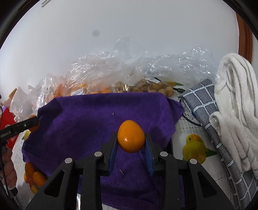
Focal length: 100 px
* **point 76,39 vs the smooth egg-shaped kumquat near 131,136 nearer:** the smooth egg-shaped kumquat near 131,136
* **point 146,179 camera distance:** 11.6 cm
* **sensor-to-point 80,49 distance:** 26.5 cm
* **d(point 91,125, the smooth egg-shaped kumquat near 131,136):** 13.2 cm
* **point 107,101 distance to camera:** 23.3 cm
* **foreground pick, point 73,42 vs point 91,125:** point 91,125
